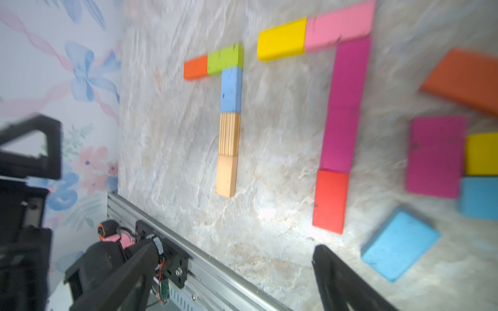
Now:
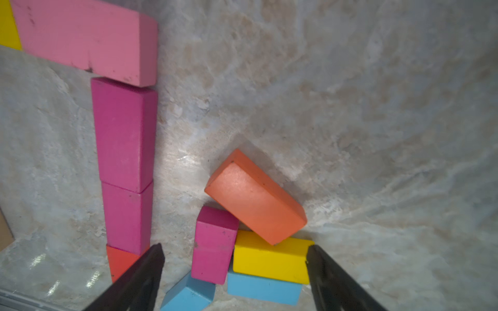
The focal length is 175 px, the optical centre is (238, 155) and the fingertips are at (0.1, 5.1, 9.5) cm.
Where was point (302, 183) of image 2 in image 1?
out of view
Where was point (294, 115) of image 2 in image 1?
out of view
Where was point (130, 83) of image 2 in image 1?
[362, 34]
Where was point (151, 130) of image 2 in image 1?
[367, 65]
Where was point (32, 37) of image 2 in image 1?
[311, 38]
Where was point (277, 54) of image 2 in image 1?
out of view
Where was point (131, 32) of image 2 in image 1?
[367, 9]
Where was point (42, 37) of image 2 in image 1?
[315, 35]
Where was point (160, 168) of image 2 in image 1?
[367, 97]
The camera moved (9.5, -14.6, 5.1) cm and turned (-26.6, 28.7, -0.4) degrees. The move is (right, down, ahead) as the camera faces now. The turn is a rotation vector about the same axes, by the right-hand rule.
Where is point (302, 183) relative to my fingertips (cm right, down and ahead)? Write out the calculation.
In image 1: out of view, so can't triangulate
Depth by eye ≈ 11.5 cm
Right of the camera = (x − centre x) × depth ÷ focal length = (302 − 238) × 11.5 ÷ 175 = 4.2 cm
Down from the camera = (y − centre y) × depth ÷ focal length = (183 − 155) × 11.5 ÷ 175 = 1.8 cm
Offset = (right, down, depth) − fingertips = (4.2, 1.8, 11.5) − (0.1, 5.1, 9.5) = (4.1, -3.3, 2.0) cm
Between the fingers? no
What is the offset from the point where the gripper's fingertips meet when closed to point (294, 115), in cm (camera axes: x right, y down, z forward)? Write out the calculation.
In image 1: out of view, so can't triangulate
Depth by eye ≈ 9.7 cm
Right of the camera = (x − centre x) × depth ÷ focal length = (294 − 238) × 9.7 ÷ 175 = 3.1 cm
Down from the camera = (y − centre y) × depth ÷ focal length = (115 − 155) × 9.7 ÷ 175 = -2.2 cm
Offset = (right, down, depth) − fingertips = (3.1, -2.2, 9.7) − (0.1, 5.1, 9.5) = (3.0, -7.3, 0.2) cm
Between the fingers? no
